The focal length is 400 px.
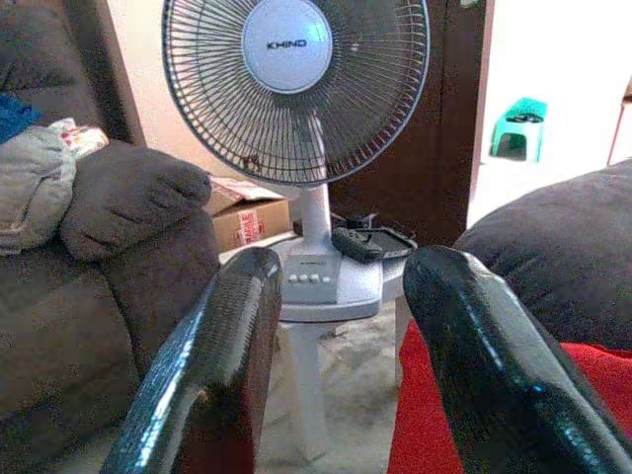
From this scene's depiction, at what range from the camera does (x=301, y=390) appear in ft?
2.392

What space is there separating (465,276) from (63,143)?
934 millimetres

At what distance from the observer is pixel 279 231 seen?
1.037m

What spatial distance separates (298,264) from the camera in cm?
72.6

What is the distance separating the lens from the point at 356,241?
0.727 meters

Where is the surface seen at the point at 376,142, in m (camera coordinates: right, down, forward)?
(0.081, -0.134, 0.561)

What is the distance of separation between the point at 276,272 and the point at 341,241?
65.5 centimetres

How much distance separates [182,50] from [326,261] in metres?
0.408

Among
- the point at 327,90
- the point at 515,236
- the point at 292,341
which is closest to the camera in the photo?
the point at 515,236

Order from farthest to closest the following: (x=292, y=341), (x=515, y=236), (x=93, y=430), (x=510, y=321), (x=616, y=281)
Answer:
(x=93, y=430)
(x=292, y=341)
(x=515, y=236)
(x=616, y=281)
(x=510, y=321)

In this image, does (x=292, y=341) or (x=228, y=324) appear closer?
(x=228, y=324)

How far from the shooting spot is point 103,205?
702mm

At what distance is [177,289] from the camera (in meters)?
0.825

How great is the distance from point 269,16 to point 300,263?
0.410 m

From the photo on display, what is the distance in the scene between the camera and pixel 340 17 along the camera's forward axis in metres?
0.496

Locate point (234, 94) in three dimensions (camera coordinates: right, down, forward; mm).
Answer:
(-115, -194, 536)

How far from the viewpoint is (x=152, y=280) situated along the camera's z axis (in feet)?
2.574

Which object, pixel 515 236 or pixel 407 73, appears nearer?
pixel 515 236

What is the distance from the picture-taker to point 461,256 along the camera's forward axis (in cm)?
8.8

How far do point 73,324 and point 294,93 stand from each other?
1.812 feet

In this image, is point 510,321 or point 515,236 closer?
point 510,321

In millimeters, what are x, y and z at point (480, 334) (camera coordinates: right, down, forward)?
(26, 16, 64)

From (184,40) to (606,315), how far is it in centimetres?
56.2
